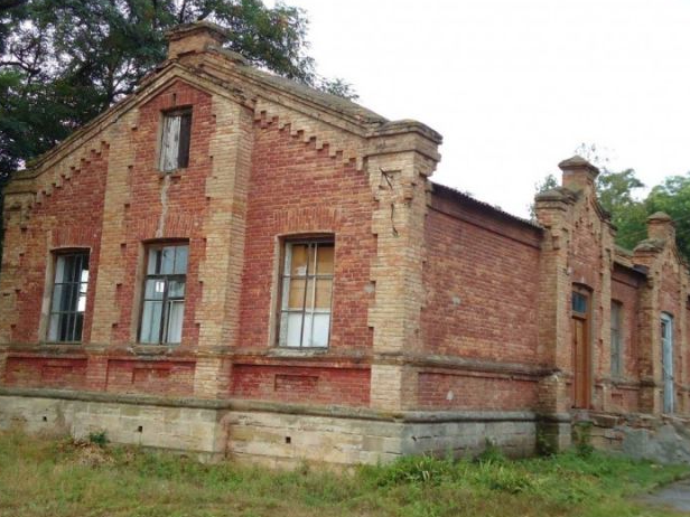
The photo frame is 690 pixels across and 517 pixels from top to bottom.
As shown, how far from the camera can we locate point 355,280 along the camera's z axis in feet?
42.4

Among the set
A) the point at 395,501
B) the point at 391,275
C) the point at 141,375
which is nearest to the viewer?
the point at 395,501

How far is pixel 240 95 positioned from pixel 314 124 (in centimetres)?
167

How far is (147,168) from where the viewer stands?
1558 cm

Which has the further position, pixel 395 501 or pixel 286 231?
pixel 286 231

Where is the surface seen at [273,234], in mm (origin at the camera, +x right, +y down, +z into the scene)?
(-1187, -404, 13869)

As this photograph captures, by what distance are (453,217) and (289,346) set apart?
3.43 meters

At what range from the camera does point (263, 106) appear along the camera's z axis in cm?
1437

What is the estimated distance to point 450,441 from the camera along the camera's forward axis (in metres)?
13.1

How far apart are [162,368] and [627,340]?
12158mm

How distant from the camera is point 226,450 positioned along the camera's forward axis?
13.5 meters

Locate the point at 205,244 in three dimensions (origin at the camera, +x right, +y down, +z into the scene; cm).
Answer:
(-240, -24, 1431)

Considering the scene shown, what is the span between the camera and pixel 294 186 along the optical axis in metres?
13.8

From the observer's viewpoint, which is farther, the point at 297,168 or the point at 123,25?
the point at 123,25

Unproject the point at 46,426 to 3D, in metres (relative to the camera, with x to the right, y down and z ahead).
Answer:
(-5.59, 3.15, 15.74)

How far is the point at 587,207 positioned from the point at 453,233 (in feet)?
17.5

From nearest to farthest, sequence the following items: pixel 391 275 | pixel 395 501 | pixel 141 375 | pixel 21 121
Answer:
pixel 395 501 < pixel 391 275 < pixel 141 375 < pixel 21 121

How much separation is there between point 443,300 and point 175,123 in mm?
6178

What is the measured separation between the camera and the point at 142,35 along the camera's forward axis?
70.0ft

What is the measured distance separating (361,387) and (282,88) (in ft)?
17.1

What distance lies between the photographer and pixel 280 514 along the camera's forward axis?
10064 mm

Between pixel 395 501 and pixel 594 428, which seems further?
pixel 594 428

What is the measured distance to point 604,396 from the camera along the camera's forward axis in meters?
18.4
